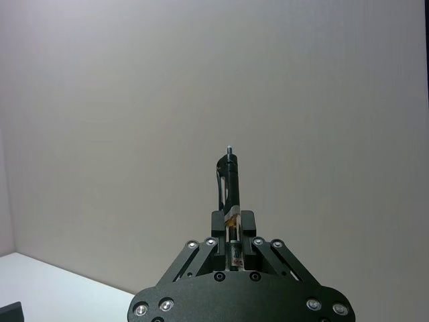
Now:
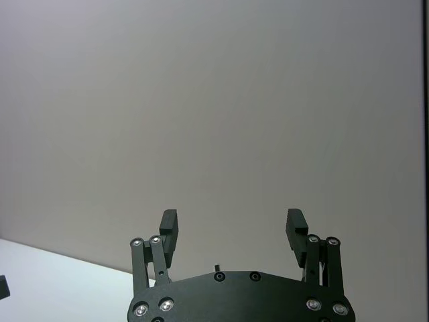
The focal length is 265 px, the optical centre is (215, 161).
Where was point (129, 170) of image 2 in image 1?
[141, 195]
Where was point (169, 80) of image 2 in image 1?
[181, 112]
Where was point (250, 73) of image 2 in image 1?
[258, 109]
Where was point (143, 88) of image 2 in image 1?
[157, 119]
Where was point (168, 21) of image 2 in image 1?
[182, 57]
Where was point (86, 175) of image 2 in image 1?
[100, 197]
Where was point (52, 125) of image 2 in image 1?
[70, 148]
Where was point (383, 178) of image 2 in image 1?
[388, 217]
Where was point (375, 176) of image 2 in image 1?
[380, 215]
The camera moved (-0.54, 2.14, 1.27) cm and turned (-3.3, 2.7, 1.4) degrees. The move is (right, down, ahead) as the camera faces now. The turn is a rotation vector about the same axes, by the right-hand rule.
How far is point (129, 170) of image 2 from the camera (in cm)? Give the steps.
In image 1: (141, 195)
Lens distortion: small
Without the rotation = (141, 195) rotated by (3.3, -2.7, -1.4) degrees = (129, 182)
Parallax in y = 182 − 170 = 12 px
Pixels from centre = 182 − 161 = 21 px
Depth = (focal length × move down − pixels from centre × move ahead) ÷ parallax = (265 × 2.14 − 21 × 1.27) ÷ 12 = (567.1 − 26.67) ÷ 12 = 540.43 ÷ 12 = 45.0 cm
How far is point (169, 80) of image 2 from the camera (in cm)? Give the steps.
In image 1: (181, 112)
Lens distortion: small
Without the rotation = (181, 112) rotated by (3.3, -2.7, -1.4) degrees = (166, 97)
Parallax in y = 97 − 80 = 17 px
Pixels from centre = 97 − 161 = -64 px
Depth = (focal length × move down − pixels from centre × move ahead) ÷ parallax = (265 × 2.14 − (-64) × 1.27) ÷ 17 = (567.1 − (-81.28)) ÷ 17 = 648.38 ÷ 17 = 38.1 cm
